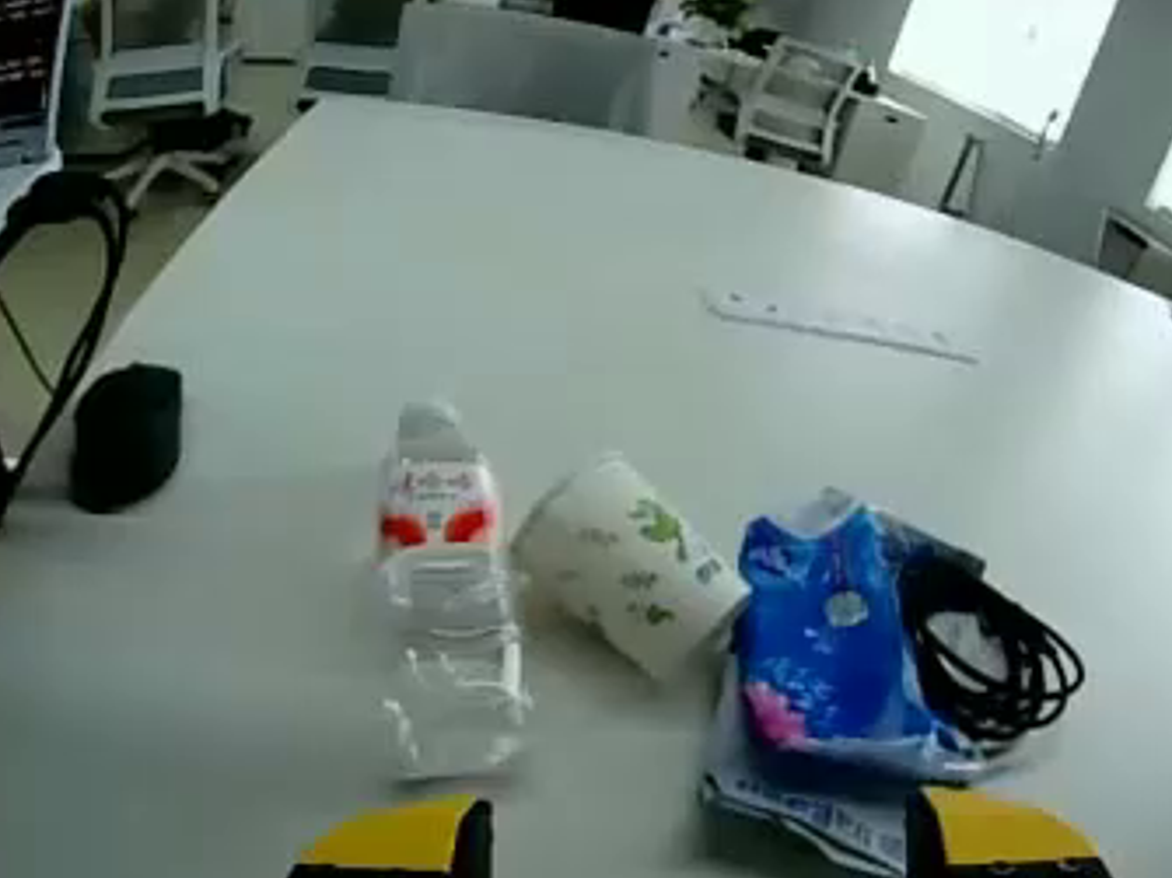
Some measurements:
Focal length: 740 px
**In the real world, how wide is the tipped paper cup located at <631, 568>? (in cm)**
5.6 cm

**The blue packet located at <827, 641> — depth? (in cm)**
31.3 cm

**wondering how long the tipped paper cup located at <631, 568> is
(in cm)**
8.3 cm

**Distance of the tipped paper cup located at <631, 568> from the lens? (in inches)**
10.7 in

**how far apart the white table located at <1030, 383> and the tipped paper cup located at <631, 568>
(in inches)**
23.0 in

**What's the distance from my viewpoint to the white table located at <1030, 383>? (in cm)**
70.7 cm

